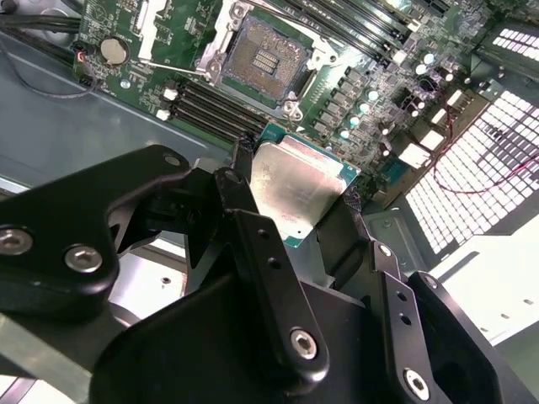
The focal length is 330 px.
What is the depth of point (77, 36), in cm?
26.8
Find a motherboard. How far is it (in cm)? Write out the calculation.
Position in the image: (343, 73)
Edge pixels: (100, 86), (464, 86)
Apparent span = 464 − 100 = 364 px
Physical span ≈ 31.0 cm
Distance from the camera = focal length × physical span ÷ apparent span = 330 × 31.0 ÷ 364 = 28.1 cm
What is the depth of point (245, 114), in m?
0.30
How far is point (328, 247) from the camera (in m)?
0.14
